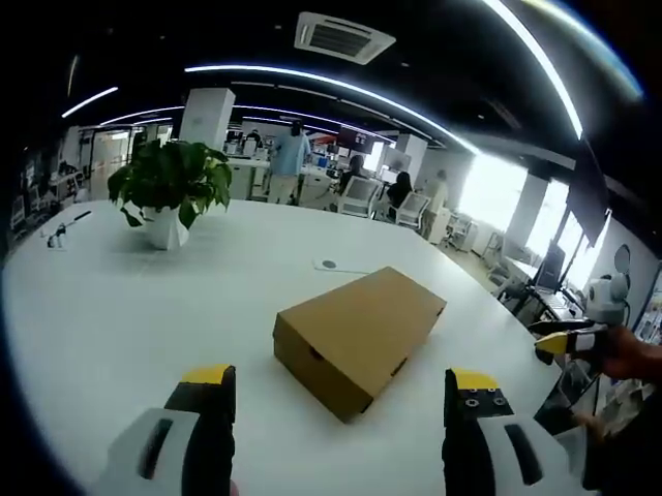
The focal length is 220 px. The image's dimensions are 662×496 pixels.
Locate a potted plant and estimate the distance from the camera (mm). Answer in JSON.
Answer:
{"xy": [171, 187], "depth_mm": 352}

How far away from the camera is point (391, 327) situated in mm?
298

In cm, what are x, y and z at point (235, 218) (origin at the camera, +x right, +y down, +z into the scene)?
(-40.4, -19.4, 74.5)

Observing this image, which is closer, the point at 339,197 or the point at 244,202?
the point at 244,202

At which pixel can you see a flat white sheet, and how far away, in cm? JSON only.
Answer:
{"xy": [341, 266], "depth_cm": 62.7}

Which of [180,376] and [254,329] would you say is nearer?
[180,376]

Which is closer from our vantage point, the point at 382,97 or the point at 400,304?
the point at 400,304

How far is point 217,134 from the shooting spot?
12.111ft

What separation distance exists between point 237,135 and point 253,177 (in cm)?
341.8

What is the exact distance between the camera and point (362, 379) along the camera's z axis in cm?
20.9

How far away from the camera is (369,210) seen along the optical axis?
2.780 m

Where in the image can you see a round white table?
(124, 310)

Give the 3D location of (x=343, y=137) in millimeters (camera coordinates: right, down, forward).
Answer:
(38, -1898, 2735)

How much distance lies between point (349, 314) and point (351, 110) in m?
5.897

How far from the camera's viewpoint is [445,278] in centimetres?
76.0

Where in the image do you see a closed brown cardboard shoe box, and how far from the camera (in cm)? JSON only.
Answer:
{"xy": [358, 335], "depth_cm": 26.9}

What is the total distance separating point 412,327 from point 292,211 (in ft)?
2.735

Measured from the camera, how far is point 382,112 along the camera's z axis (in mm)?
4037

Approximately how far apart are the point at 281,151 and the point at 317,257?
2.327 meters

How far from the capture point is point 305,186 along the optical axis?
287.1cm

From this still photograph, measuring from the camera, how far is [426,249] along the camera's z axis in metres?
1.015
